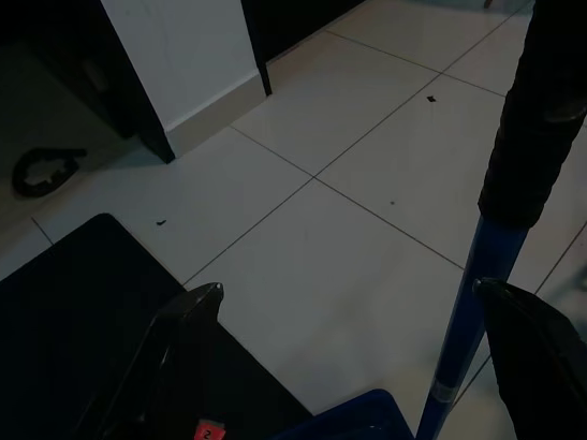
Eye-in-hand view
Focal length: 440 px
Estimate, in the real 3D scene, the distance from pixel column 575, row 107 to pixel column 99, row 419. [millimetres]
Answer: About 91 millimetres
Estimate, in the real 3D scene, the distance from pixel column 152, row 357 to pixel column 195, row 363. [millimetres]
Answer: About 17 millimetres
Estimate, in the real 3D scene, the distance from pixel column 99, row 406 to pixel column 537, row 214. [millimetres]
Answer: About 95 millimetres
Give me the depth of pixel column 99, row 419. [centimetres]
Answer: About 6.6 centimetres
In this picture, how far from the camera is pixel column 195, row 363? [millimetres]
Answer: About 90 millimetres
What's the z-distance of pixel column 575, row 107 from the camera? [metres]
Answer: About 0.073 metres
